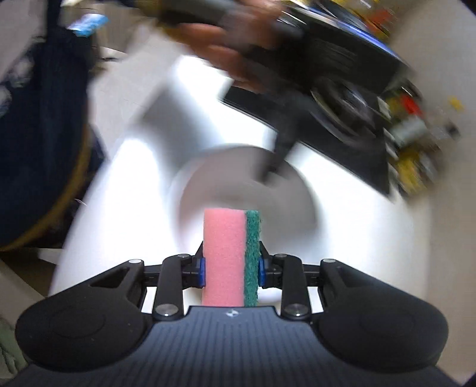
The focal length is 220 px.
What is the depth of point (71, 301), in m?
0.049
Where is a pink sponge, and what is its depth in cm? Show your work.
Location: (223, 225)
Edges: (204, 257), (244, 257)
Size in the image = 244 − 204 = 40 px
True size ≈ 2.0 cm
Depth = focal length × true size ÷ size in the image = 220 × 2.0 ÷ 40 = 11.0 cm
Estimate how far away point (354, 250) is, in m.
0.319
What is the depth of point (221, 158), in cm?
24.7
